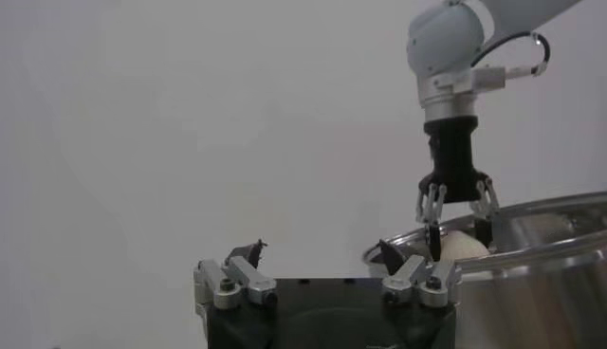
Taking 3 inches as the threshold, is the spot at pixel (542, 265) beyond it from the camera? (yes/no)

yes

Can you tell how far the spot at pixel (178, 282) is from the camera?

about 21.7 inches

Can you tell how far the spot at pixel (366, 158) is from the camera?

about 23.8 inches

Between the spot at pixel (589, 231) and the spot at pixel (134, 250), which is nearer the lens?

the spot at pixel (589, 231)

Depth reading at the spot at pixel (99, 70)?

about 21.5 inches

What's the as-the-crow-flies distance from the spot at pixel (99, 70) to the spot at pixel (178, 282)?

about 15.7 inches

